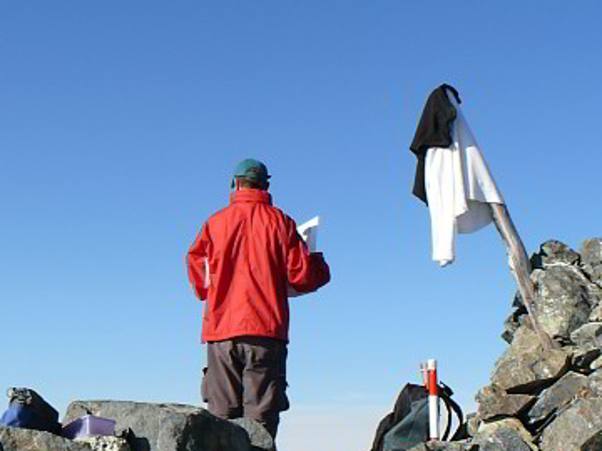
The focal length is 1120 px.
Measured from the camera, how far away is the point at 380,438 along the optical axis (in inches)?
510

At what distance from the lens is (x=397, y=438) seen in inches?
500

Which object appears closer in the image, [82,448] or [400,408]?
[82,448]

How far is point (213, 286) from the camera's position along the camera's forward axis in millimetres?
11449

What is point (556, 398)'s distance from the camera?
1180cm

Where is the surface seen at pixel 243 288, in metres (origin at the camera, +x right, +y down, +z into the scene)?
(-0.58, 0.64, 11.34)

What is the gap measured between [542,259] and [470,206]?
1347mm

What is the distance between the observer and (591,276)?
513 inches

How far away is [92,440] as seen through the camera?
973 centimetres

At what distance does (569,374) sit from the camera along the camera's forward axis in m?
11.9

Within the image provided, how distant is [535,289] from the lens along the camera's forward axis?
1283 centimetres

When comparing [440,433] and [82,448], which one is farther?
[440,433]

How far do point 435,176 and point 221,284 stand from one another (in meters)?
2.87

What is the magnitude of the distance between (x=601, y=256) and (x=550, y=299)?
1.08 meters

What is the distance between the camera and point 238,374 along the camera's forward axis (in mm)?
11532

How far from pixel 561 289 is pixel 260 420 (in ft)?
12.5

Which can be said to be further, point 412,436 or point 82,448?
point 412,436

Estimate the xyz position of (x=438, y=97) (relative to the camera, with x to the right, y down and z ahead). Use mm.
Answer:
(1570, -1450, 12764)

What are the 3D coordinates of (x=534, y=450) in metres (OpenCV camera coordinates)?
(2.38, 2.29, 11.21)

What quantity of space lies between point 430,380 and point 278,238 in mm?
2561

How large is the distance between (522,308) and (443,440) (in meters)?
1.90
